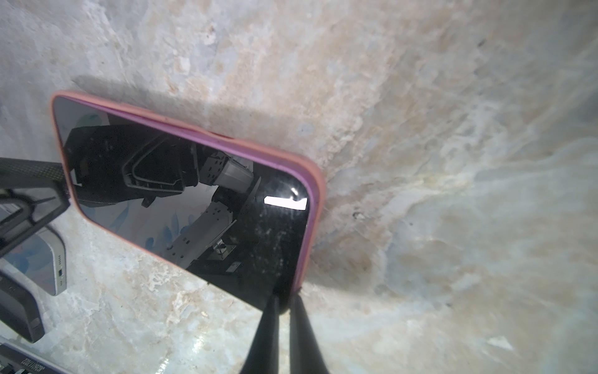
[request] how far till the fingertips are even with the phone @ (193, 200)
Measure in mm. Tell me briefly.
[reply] Estimated 19mm.
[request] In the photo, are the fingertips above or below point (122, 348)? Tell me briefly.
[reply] The fingertips appear above point (122, 348) in the photo.
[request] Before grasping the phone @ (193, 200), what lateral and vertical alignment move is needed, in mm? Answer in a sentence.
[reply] It needs 38mm to the left and 41mm up.
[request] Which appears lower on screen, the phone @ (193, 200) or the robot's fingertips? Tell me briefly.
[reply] In the photo, the robot's fingertips appear lower than the phone @ (193, 200).
